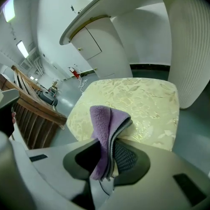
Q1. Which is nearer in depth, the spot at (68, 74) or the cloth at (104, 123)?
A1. The cloth at (104, 123).

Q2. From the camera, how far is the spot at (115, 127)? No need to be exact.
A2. About 9cm.

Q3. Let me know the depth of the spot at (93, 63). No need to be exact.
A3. About 50cm.

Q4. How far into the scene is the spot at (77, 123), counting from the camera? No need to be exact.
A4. About 21cm.

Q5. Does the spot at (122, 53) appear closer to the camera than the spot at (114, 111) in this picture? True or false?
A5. False.

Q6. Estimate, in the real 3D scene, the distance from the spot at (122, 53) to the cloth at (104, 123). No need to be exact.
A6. About 61cm.

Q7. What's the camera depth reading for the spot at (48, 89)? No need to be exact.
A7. About 262cm.

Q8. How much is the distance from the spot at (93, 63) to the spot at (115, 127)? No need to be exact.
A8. About 58cm.

